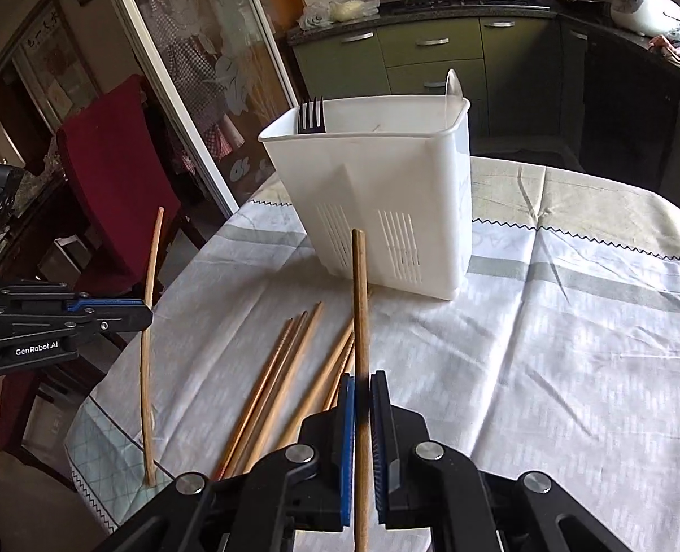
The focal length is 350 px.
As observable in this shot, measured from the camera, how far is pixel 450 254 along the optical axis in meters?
0.243

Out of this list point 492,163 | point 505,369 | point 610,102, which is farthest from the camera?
point 610,102

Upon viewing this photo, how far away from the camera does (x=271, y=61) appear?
1273 millimetres

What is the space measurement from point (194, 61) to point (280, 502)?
41.97 inches

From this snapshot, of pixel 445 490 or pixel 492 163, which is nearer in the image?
pixel 445 490

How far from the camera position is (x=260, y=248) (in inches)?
16.27

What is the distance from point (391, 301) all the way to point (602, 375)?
0.627 ft

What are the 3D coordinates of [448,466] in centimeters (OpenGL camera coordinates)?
(2.5, -4.4, -6.9)

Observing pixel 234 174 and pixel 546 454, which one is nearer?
pixel 546 454

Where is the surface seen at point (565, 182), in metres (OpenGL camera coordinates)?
(0.270, 0.120, -0.348)

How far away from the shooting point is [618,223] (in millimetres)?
285

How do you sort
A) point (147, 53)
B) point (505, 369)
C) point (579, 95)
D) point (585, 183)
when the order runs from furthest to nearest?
point (579, 95), point (147, 53), point (585, 183), point (505, 369)

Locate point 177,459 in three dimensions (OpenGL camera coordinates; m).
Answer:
(-0.147, -0.159, -0.254)

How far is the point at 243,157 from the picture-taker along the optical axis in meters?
1.059

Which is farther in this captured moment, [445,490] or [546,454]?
[546,454]

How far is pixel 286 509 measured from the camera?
0.062m

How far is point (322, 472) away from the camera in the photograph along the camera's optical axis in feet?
0.245

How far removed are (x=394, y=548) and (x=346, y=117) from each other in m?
0.311

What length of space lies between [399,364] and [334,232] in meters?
0.118

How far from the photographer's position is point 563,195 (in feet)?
1.095

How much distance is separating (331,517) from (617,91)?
139.7 cm

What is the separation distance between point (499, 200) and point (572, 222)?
0.286 ft

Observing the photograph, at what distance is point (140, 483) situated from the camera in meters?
0.242
